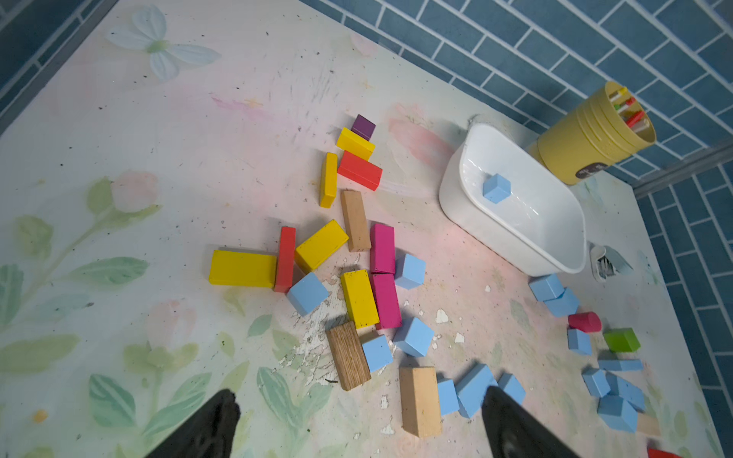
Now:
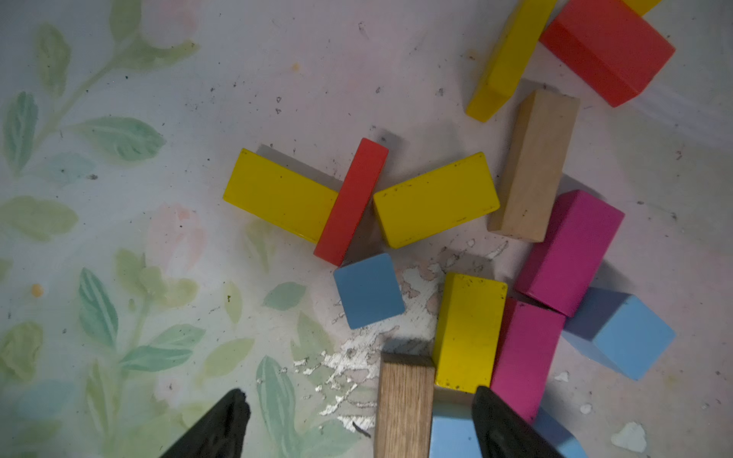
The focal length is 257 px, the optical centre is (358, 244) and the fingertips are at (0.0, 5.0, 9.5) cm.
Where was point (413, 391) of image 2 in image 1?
[348, 337]
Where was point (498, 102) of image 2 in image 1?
[331, 199]
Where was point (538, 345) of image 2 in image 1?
[389, 290]
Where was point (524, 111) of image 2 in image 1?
[342, 200]
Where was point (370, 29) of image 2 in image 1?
[262, 180]
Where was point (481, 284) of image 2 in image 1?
[356, 273]
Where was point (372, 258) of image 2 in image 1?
[306, 276]
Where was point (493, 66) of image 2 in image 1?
[323, 185]
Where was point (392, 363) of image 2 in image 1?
[333, 328]
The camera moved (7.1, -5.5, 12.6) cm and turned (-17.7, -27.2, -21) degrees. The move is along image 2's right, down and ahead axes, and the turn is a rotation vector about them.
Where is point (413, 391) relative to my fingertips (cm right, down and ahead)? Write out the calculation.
Match in image 1: (348, 337)
Lens distortion: small
With the camera's turn undone = (348, 337) rotated by (17.7, 27.2, 21) degrees = (452, 271)
Disparity in y = 271 - 391 = -120 px
Pixels from centre = 271 - 244 = 27 px
Depth = (focal length * move down - pixels from centre * move ahead) / disparity = (257 * (-5.5) - 27 * 12.6) / (-120) = (-1413.5 - 340.2) / (-120) = -1753.7 / (-120) = 14.6 cm
Right of the camera: about 3.2 cm
Down from the camera: about 7.8 cm
Offset = (right, down, depth) - fingertips = (3.2, 7.8, 14.6) - (0.0, 5.0, 9.5) = (3.2, 2.8, 5.1) cm
Would the fingertips close on that exact spot? no
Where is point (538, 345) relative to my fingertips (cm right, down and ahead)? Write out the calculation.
Match in image 1: (389, 290)
Lens distortion: small
With the camera's turn undone = (389, 290) rotated by (17.7, 27.2, 21) degrees = (520, 246)
Disparity in y = 246 - 345 = -99 px
Pixels from centre = 246 - 244 = 2 px
Depth = (focal length * move down - pixels from centre * move ahead) / disparity = (257 * (-5.5) - 2 * 12.6) / (-99) = (-1413.5 - 25.2) / (-99) = -1438.7 / (-99) = 14.5 cm
Right of the camera: about 10.2 cm
Down from the camera: about 5.3 cm
Offset = (right, down, depth) - fingertips = (10.2, 5.3, 14.5) - (0.0, 5.0, 9.5) = (10.2, 0.3, 5.0) cm
Would the fingertips close on that exact spot? no
